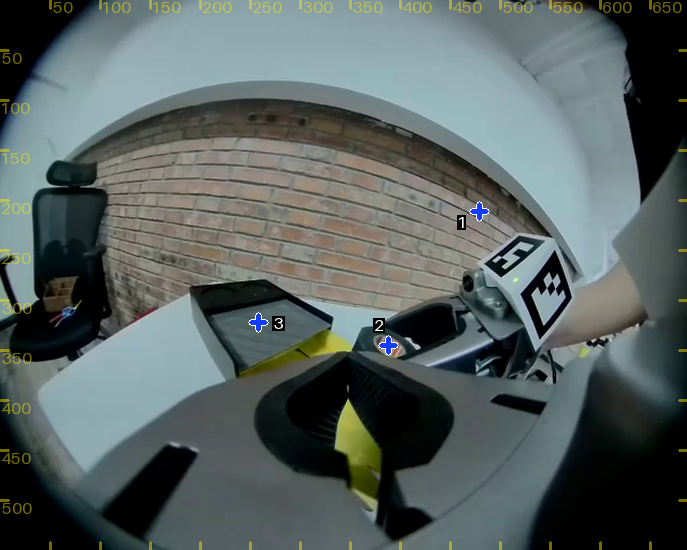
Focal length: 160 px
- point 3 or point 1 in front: Point 3.
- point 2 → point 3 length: 22 cm.
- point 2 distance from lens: 17 cm.
